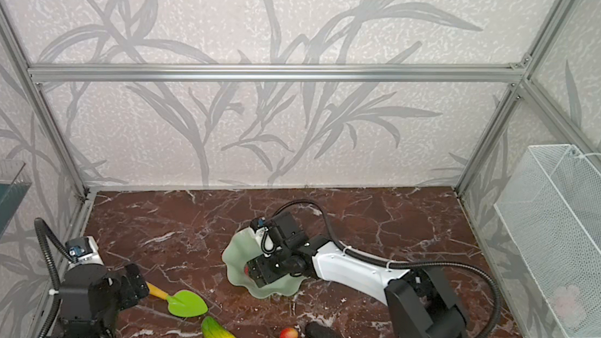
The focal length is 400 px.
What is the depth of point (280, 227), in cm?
79.4
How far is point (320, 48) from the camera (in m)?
0.942
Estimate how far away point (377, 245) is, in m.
1.109
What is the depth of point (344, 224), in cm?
115.4
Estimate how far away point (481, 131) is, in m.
1.129
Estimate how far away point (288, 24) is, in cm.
90.3
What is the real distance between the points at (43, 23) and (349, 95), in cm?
74.4
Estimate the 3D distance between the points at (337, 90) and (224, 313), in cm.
63.5
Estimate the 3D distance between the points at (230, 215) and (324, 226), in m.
0.273
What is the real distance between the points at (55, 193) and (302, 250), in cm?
78.5
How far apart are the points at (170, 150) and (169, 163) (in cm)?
5.5
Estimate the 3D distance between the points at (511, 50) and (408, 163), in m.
0.382
